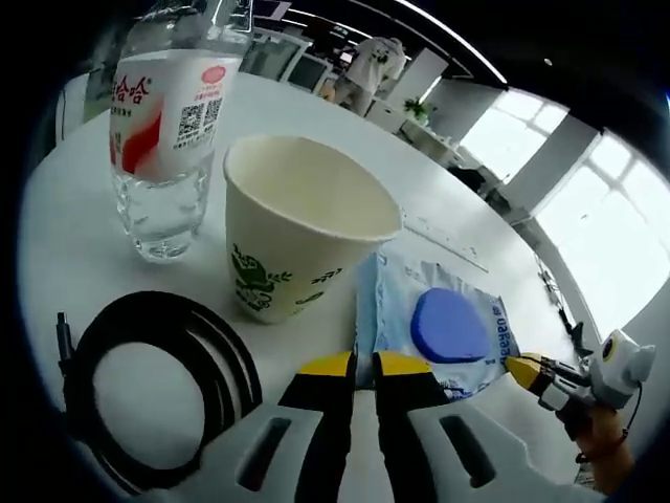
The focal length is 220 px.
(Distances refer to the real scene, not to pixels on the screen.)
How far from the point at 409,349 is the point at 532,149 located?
352.1 cm

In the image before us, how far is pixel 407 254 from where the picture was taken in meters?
0.232

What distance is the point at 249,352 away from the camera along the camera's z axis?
9.5 centimetres

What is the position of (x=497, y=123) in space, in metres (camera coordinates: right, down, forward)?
(2.464, -2.366, 2.749)

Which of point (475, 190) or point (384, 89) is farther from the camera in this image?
point (384, 89)

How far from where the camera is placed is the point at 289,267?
0.073m

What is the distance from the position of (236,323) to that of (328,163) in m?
0.095

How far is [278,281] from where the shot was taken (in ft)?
0.259

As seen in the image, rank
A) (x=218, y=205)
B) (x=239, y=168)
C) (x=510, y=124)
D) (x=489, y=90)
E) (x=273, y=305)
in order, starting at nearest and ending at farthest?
(x=239, y=168) → (x=273, y=305) → (x=218, y=205) → (x=510, y=124) → (x=489, y=90)

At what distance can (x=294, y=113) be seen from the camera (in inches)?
14.12

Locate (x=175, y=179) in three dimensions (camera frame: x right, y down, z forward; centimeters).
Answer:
(-7.4, -3.2, 6.4)

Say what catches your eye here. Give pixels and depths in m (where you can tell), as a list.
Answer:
- white counter [64, 241]
- wipes packet [396, 298]: 0.166 m
- water bottle [168, 115]
- paper cup [298, 226]: 0.058 m

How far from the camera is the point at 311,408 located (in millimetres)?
61

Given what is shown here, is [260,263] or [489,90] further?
[489,90]

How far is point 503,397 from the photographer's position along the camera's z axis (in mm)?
165

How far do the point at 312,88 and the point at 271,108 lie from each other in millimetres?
1532

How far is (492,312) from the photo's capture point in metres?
0.224

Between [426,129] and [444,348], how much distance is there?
3.236 meters
